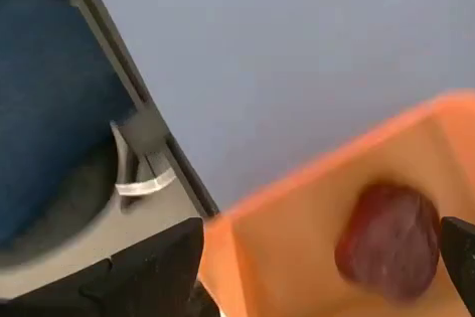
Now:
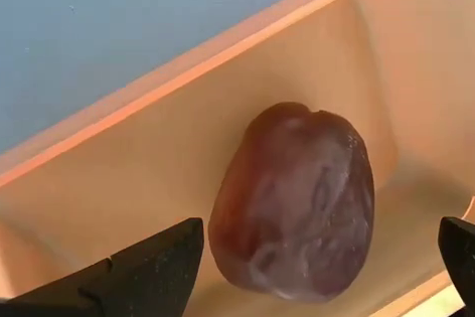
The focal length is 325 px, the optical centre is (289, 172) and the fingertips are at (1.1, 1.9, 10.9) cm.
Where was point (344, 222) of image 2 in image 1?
[413, 245]
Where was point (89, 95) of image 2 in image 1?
[280, 170]
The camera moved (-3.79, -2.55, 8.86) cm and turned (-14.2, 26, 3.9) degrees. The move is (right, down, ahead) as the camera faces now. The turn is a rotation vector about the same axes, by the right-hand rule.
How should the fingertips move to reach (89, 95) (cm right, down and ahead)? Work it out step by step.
Same point in image 1: (280, 170)
Lens distortion: small, but the shift is too small to rely on once the turn is undone
Depth ~ 14.5 cm
Right of the camera = (x - centre x) * depth / focal length = (89 - 289) * 14.5 / 325 = -8.9 cm
Down from the camera = (y - centre y) * depth / focal length = (95 - 172) * 14.5 / 325 = -3.4 cm
Offset = (right, down, depth) - fingertips = (-8.9, -3.4, 14.5) - (1.1, 1.9, 10.9) = (-10.0, -5.3, 3.6) cm
Is that point where the fingertips would close? no
